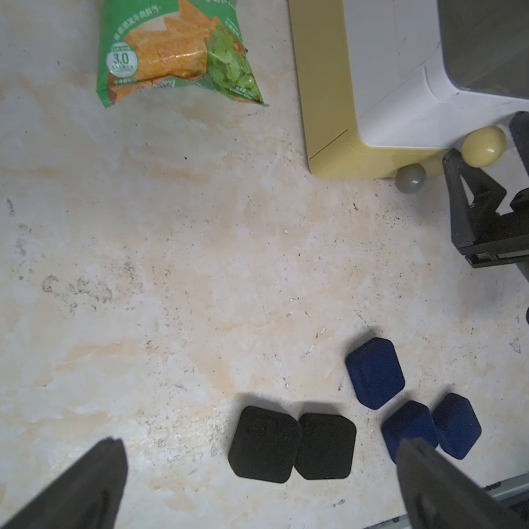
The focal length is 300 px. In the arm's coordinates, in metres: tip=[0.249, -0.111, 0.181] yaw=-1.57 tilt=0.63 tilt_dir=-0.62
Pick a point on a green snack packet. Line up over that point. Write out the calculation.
Green snack packet: at (170, 42)
Spot straight below the gripper: (174, 348)
Gap right in the picture ≈ -0.012 m
Gap up in the picture ≈ 0.205 m
Picture right, in the arm's axes = (cos(yaw), sin(yaw)) = (cos(-1.57), sin(-1.57)) = (0.001, -1.000)
Picture up, in the arm's axes = (-sin(yaw), cos(yaw)) = (1.000, 0.001)
Move = gap right · picture right + gap up · picture up = -0.012 · (0.001, -1.000) + 0.205 · (1.000, 0.001) = (0.205, 0.012) m
Goal = tip + move = (0.249, -0.111) + (0.205, 0.012) = (0.454, -0.099) m
Distance to move = √(0.205² + 0.012²) = 0.205 m
Lined up to begin with (within 0.02 m)? 0.205 ≥ 0.02, so no
